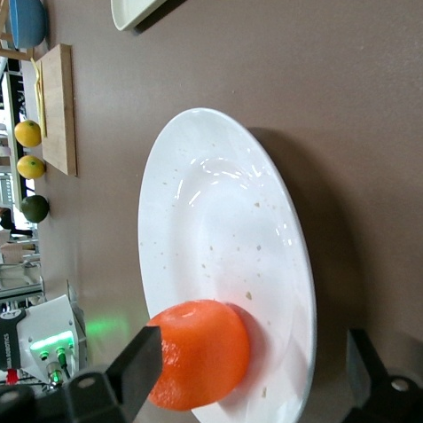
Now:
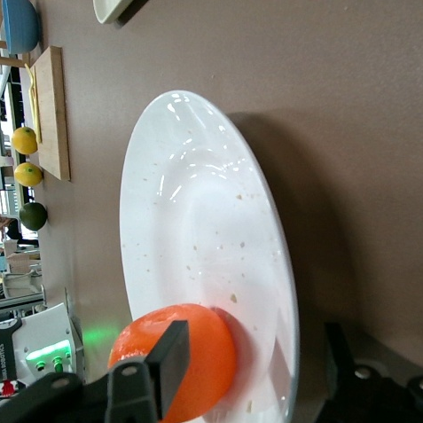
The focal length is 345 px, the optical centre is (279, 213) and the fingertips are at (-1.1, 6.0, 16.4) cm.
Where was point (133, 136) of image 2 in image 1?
[156, 143]
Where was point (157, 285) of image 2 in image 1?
[172, 282]
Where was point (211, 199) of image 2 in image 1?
[230, 205]
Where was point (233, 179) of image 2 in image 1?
[253, 189]
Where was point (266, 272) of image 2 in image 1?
[282, 274]
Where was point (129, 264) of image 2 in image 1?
[146, 261]
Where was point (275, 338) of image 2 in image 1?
[290, 333]
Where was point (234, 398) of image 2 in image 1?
[249, 385]
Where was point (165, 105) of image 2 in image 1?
[190, 118]
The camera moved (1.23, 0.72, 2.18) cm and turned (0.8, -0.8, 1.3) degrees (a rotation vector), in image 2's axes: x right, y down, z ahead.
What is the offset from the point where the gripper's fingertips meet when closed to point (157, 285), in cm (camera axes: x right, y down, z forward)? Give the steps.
Same point in image 1: (172, 282)
Lens distortion: small
With the camera's turn undone = (172, 282) rotated by (-0.8, 0.8, -1.3) degrees = (179, 289)
Shift in x = 179 − 157 = 22 px
Pixels from centre = 179 − 279 = -100 px
Depth = (focal length × move right − pixels from centre × move ahead) ÷ shift = (345 × 1.23 − (-100) × 2.18) ÷ 22 = (424.35 − (-218)) ÷ 22 = 642.35 ÷ 22 = 29.2 cm
Right of the camera = (x − centre x) × depth ÷ focal length = (157 − 279) × 29.2 ÷ 345 = -10.3 cm
Down from the camera = (y − centre y) × depth ÷ focal length = (285 − 213) × 29.2 ÷ 345 = 6.1 cm
Offset = (right, down, depth) − fingertips = (-10.3, 6.1, 29.2) − (-1.1, 6.0, 16.4) = (-9.2, 0.1, 12.8) cm
Between the fingers? no
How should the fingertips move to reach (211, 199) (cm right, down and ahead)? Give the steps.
Same point in image 1: (230, 205)
Lens distortion: small
With the camera's turn undone = (230, 205) rotated by (-0.8, 0.8, -1.3) degrees = (235, 211)
Shift in x = 235 − 211 = 24 px
Pixels from centre = 235 − 279 = -44 px
Depth = (focal length × move right − pixels from centre × move ahead) ÷ shift = (345 × 1.23 − (-44) × 2.18) ÷ 24 = (424.35 − (-95.92)) ÷ 24 = 520.27 ÷ 24 = 21.7 cm
Right of the camera = (x − centre x) × depth ÷ focal length = (211 − 279) × 21.7 ÷ 345 = -4.3 cm
Down from the camera = (y − centre y) × depth ÷ focal length = (199 − 213) × 21.7 ÷ 345 = -0.9 cm
Offset = (right, down, depth) − fingertips = (-4.3, -0.9, 21.7) − (-1.1, 6.0, 16.4) = (-3.2, -6.9, 5.3) cm
Between the fingers? no
